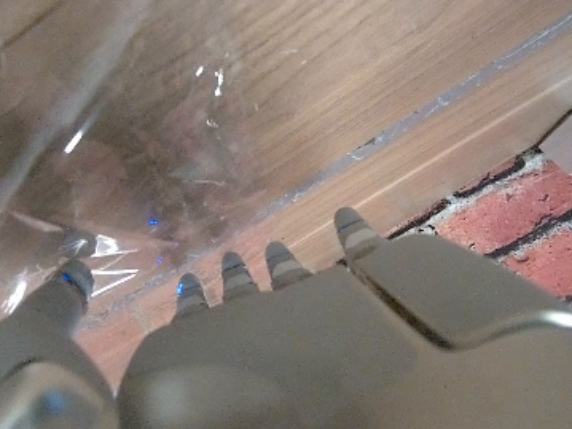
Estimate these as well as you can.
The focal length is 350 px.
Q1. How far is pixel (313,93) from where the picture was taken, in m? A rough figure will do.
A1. The depth is 0.15m.

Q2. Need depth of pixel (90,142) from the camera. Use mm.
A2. The camera is 96mm from pixel (90,142).

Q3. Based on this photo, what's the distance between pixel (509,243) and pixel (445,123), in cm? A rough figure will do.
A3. 27cm

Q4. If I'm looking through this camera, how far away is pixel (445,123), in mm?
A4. 267mm.

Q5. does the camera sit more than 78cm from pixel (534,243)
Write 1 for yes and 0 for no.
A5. 0

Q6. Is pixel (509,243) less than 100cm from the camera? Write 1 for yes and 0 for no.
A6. 1

